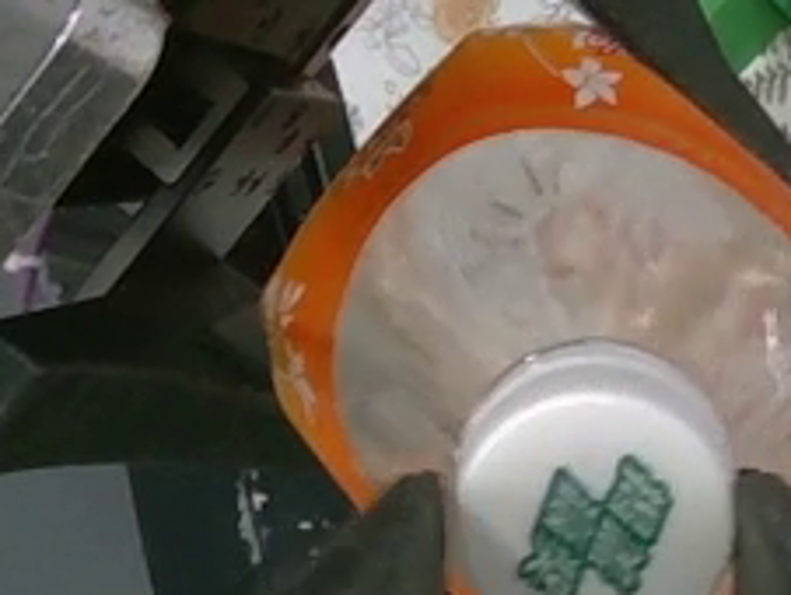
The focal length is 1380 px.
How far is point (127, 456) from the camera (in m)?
0.203
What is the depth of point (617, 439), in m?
0.137
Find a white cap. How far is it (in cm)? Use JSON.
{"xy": [589, 537], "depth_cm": 13.9}
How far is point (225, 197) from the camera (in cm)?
23.4
